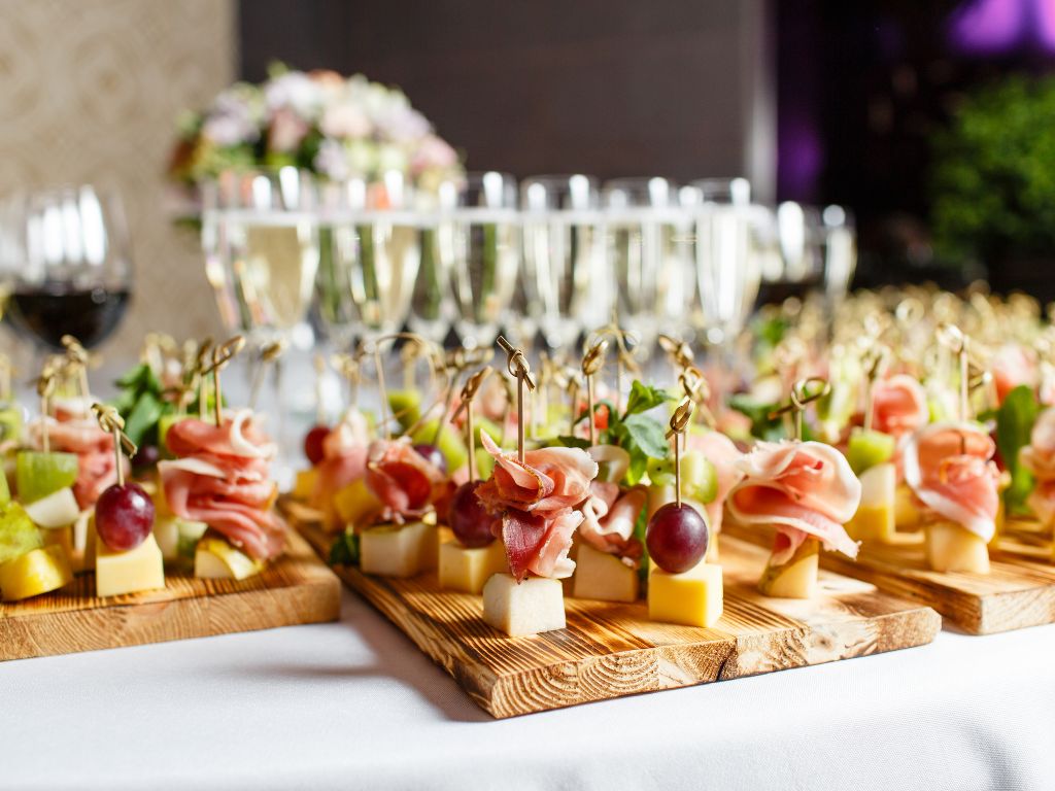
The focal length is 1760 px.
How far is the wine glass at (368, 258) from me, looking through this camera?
about 4 feet
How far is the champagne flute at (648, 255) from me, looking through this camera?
about 5 feet
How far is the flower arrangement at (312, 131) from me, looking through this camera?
about 6 feet
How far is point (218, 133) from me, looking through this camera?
about 6 feet
